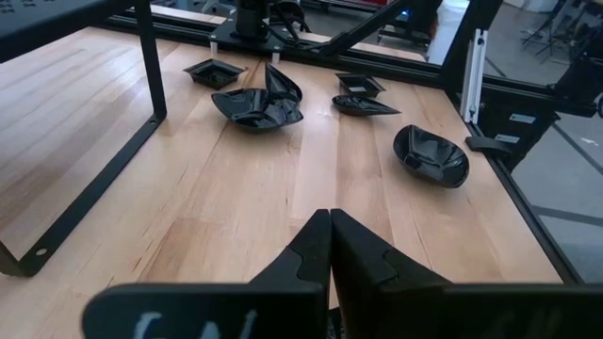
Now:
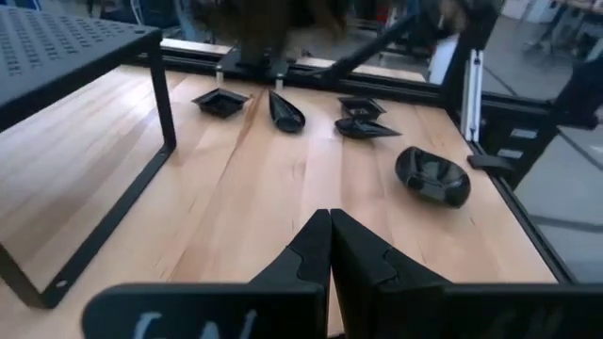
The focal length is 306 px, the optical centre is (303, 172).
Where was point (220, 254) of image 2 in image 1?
[211, 227]
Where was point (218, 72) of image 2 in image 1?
[212, 41]
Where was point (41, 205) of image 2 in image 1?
[20, 171]
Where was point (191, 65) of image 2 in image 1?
[184, 34]
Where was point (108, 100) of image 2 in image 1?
[94, 66]
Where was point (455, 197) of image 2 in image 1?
[453, 176]
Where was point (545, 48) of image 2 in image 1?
[544, 38]
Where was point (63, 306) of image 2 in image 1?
[44, 274]
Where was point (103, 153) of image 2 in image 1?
[88, 120]
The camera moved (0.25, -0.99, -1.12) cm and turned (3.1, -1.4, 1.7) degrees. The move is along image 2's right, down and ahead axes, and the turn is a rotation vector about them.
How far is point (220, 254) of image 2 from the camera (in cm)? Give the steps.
Same point in image 1: (211, 227)
Lens distortion: small
Without the rotation = (211, 227) rotated by (-3.1, 1.4, -1.7) degrees = (220, 246)
Parallax in y = 246 - 254 = -8 px, too small to triangulate
Depth by eye ~ 26.1 cm
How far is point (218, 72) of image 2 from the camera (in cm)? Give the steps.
Same point in image 1: (212, 41)
Lens distortion: small
Without the rotation = (212, 41) rotated by (-3.1, 1.4, -1.7) degrees = (218, 64)
Parallax in y = 64 - 72 = -8 px, too small to triangulate
Depth by eye ~ 54.0 cm
